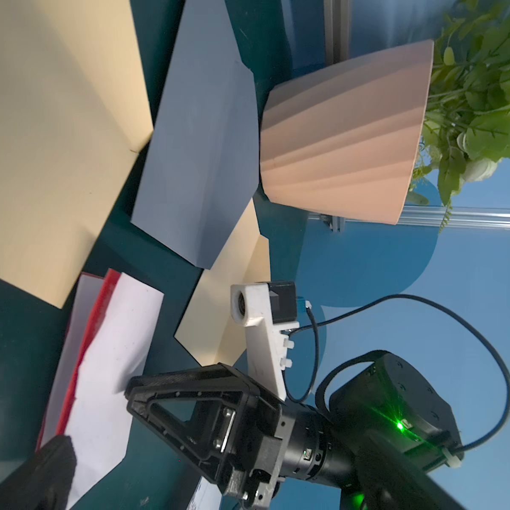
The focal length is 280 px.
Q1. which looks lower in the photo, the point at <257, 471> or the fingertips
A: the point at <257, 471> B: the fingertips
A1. A

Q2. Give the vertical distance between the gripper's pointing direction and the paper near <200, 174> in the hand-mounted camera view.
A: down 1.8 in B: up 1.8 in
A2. B

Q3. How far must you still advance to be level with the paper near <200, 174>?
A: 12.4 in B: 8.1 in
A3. B

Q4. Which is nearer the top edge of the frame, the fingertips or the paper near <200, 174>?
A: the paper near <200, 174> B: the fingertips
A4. A

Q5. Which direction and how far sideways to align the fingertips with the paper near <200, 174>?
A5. left 0.6 in

